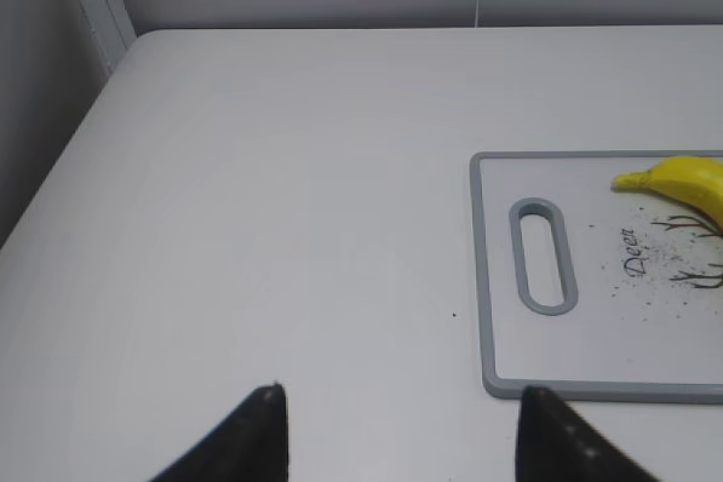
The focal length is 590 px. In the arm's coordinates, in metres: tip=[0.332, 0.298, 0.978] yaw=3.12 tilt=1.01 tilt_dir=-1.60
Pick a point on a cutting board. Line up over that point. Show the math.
Cutting board: pixel (497, 279)
Spot straight below the gripper: below the picture
Error right in the picture ≈ 0.073 m
Error up in the picture ≈ 0.207 m
Picture right, in the arm's axes = (cos(yaw), sin(yaw)) = (cos(3.12), sin(3.12)) = (-1.000, 0.022)
Picture up, in the arm's axes = (-sin(yaw), cos(yaw)) = (-0.022, -1.000)
Move = error right × picture right + error up × picture up = 0.073 × (-1.000, 0.022) + 0.207 × (-0.022, -1.000) = (-0.078, -0.205) m
Goal = tip + move = (0.332, 0.298) + (-0.078, -0.205) = (0.254, 0.093) m
Length of the move = √((-0.078)² + (-0.205)²) = 0.219 m
Lined up already (within 0.02 m)? 0.219 ≥ 0.02, so no
